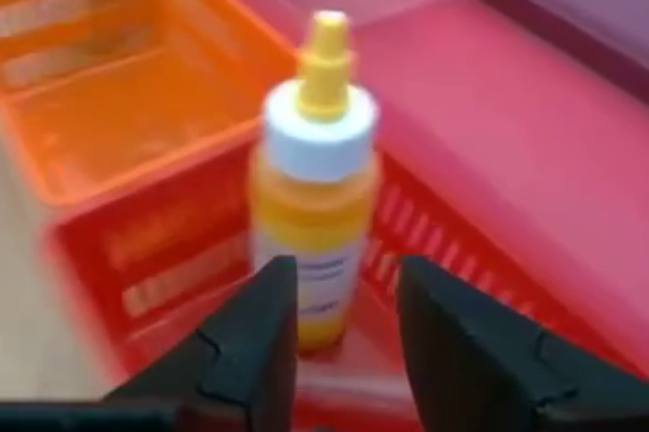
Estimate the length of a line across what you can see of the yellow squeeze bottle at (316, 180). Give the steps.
True size ≈ 3.3 cm
Edge pixels: (252, 176), (379, 185)
Size in pixels = √((379 − 252)² + (185 − 176)²) = 127 px
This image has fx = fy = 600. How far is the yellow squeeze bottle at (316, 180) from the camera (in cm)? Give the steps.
Distance = focal length × true size / size in pixels = 600 × 3.3 / 127 = 15.6 cm
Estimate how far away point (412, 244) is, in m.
0.20
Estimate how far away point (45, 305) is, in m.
0.22
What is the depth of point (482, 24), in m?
0.36
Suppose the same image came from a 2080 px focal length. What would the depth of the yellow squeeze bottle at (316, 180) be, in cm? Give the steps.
Distance = focal length × true size / size in pixels = 2080 × 3.3 / 127 = 54.0 cm
